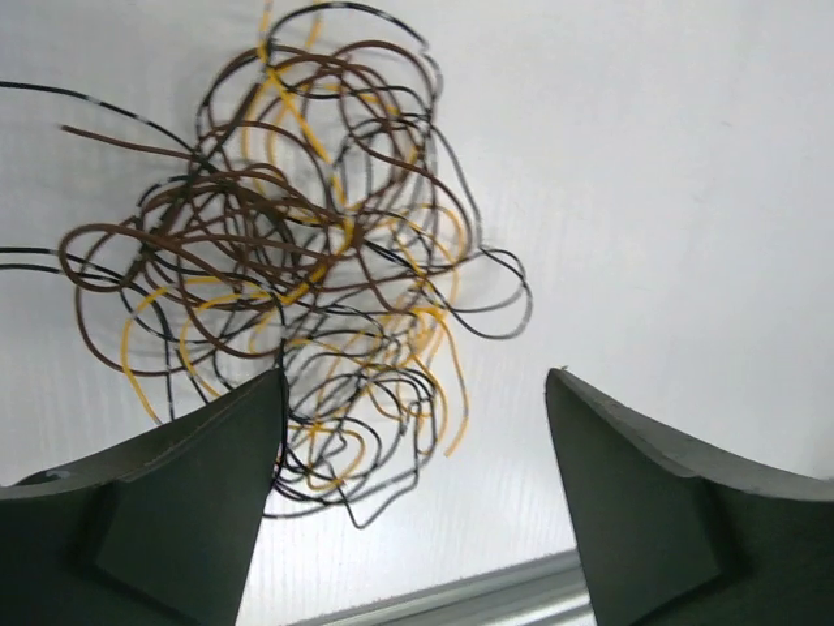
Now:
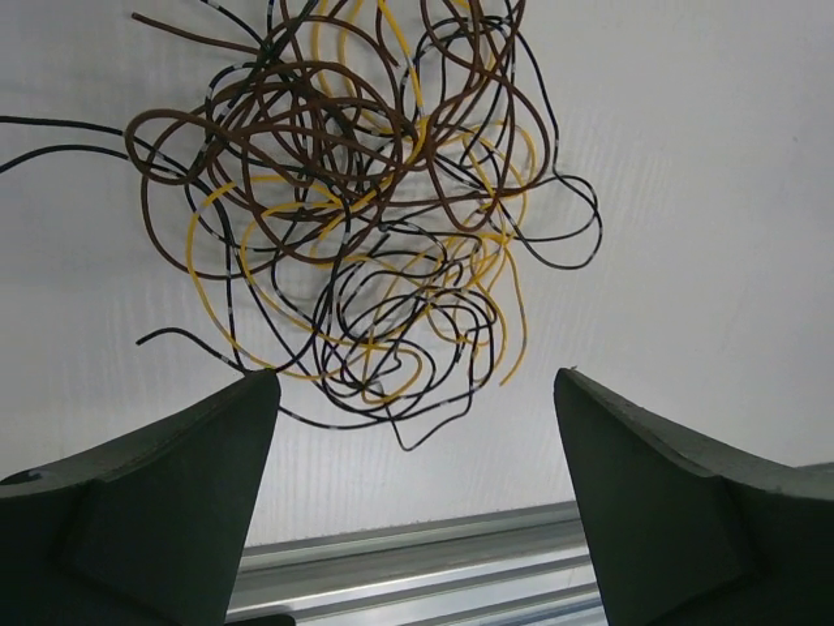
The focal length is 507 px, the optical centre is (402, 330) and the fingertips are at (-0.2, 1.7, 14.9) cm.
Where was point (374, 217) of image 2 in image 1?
[311, 302]
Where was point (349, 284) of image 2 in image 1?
[292, 367]
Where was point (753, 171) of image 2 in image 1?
[664, 232]
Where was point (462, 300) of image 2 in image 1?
[403, 374]
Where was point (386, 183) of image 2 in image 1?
[318, 273]
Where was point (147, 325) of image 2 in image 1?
[84, 426]
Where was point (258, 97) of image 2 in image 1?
[190, 201]
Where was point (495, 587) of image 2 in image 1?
out of view
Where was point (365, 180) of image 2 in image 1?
[299, 270]
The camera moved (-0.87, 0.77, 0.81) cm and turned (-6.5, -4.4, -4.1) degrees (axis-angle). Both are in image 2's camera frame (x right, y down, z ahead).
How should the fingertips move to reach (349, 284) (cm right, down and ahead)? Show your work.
Match in image 1: (292, 367)
Lens distortion: small
Corrected for the turn = (292, 367) rotated by (6.5, 4.4, 4.1) degrees = (332, 303)
Disparity in y = 303 - 284 = 19 px
Pixels from centre = 303 - 330 = -27 px
Depth = (focal length · move down - pixels from centre · move ahead) / disparity = (507 · 0.77 - (-27) · 0.81) / 19 = (390.39 - (-21.87)) / 19 = 412.26 / 19 = 21.7 cm
Right of the camera = (x - centre x) · depth / focal length = (349 - 402) · 21.7 / 507 = -2.3 cm
Down from the camera = (y - centre y) · depth / focal length = (284 - 330) · 21.7 / 507 = -2.0 cm
Offset = (right, down, depth) - fingertips = (-2.3, -2.0, 21.7) - (-0.2, 1.7, 14.9) = (-2.1, -3.7, 6.8) cm
Would the fingertips close on that exact spot? no
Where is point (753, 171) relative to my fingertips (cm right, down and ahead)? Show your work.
Match in image 1: (664, 232)
Lens distortion: too large to triangulate
Estimated depth ≈ 24.9 cm
Right of the camera ≈ 18.1 cm
Down from the camera ≈ -8.2 cm
Offset = (right, down, depth) - fingertips = (18.1, -8.2, 24.9) - (-0.2, 1.7, 14.9) = (18.3, -9.9, 10.0) cm
Would the fingertips close on that exact spot? no
